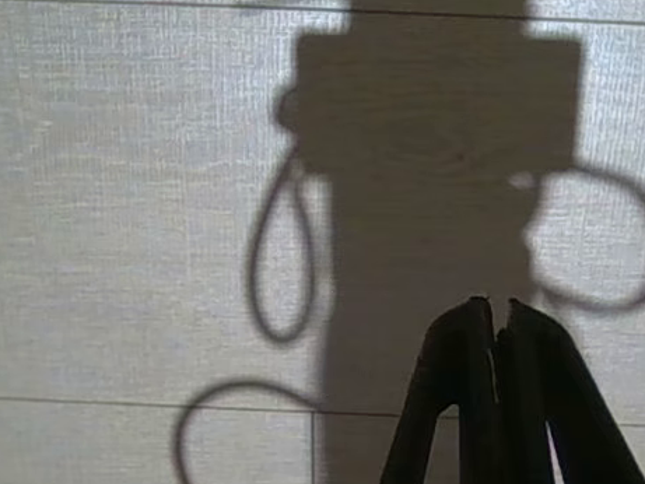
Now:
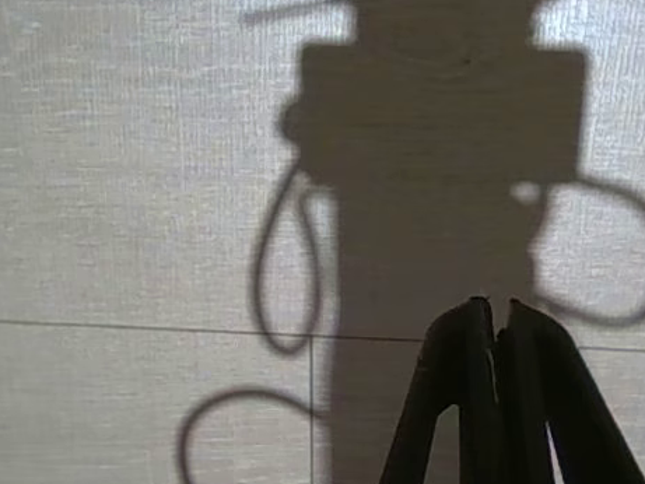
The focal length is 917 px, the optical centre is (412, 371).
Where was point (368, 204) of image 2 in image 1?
[367, 289]
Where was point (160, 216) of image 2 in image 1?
[167, 300]
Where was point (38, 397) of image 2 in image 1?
[49, 470]
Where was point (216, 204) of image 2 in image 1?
[220, 290]
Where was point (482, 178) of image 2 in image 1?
[476, 264]
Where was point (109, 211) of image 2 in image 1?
[118, 296]
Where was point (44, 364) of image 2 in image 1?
[54, 438]
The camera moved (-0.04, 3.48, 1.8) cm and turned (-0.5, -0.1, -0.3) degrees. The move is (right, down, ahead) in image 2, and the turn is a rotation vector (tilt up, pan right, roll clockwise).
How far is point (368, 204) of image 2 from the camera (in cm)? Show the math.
In image 1: (367, 289)
Lens distortion: small
With the camera's turn undone = (367, 289) rotated by (0.5, 0.1, 0.3) degrees = (369, 281)
Disparity in y = 281 - 204 = 77 px
Pixels from centre = 281 - 371 = -90 px
Depth = (focal length * move down - pixels from centre * move ahead) / disparity = (917 * 3.48 - (-90) * 1.8) / 77 = (3191.16 - (-162)) / 77 = 3353.16 / 77 = 43.5 cm
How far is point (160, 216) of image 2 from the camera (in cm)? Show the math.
In image 1: (167, 300)
Lens distortion: small
With the camera's turn undone = (167, 300) rotated by (0.5, 0.1, 0.3) degrees = (169, 291)
Disparity in y = 291 - 216 = 75 px
Pixels from centre = 291 - 371 = -80 px
Depth = (focal length * move down - pixels from centre * move ahead) / disparity = (917 * 3.48 - (-80) * 1.8) / 75 = (3191.16 - (-144)) / 75 = 3335.16 / 75 = 44.5 cm
